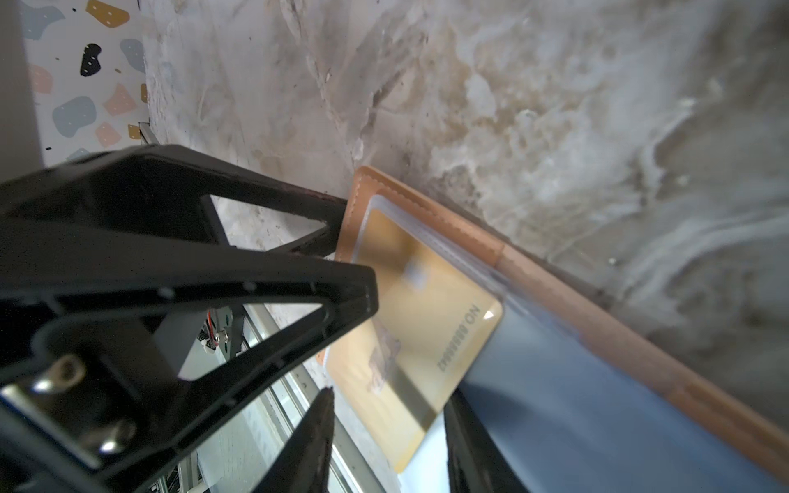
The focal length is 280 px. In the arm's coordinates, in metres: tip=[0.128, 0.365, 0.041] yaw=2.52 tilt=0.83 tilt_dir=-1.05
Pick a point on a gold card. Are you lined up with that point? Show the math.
Gold card: pixel (426, 325)
Where the gripper would land, going straight down: (405, 388)
Gap right in the picture: about 0.009 m
Gap up in the picture: about 0.025 m
Picture right, in the arm's axes = (cos(yaw), sin(yaw)) = (cos(2.52), sin(2.52)) = (-0.813, 0.582)
Picture up, in the arm's axes = (-sin(yaw), cos(yaw)) = (-0.582, -0.813)
Move = gap right * picture right + gap up * picture up = 0.009 * (-0.813, 0.582) + 0.025 * (-0.582, -0.813) = (-0.022, -0.015) m
Goal = tip + move = (0.128, 0.365) + (-0.022, -0.015) = (0.106, 0.350) m
Length of the move = sqrt((-0.022)^2 + (-0.015)^2) = 0.027 m
Lined up (within 0.02 m)? 0.027 >= 0.02, so no
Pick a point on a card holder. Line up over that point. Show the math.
Card holder: pixel (598, 333)
Where the gripper would land, going straight down: (405, 388)
Gap right in the picture: about 0.052 m
Gap up in the picture: about 0.034 m
Picture right, in the arm's axes = (cos(yaw), sin(yaw)) = (cos(2.52), sin(2.52)) = (-0.813, 0.582)
Picture up, in the arm's axes = (-sin(yaw), cos(yaw)) = (-0.582, -0.813)
Move = gap right * picture right + gap up * picture up = 0.052 * (-0.813, 0.582) + 0.034 * (-0.582, -0.813) = (-0.062, 0.003) m
Goal = tip + move = (0.128, 0.365) + (-0.062, 0.003) = (0.066, 0.368) m
Length of the move = sqrt((-0.062)^2 + 0.003^2) = 0.062 m
Already lined up (within 0.02 m)? 0.062 >= 0.02, so no
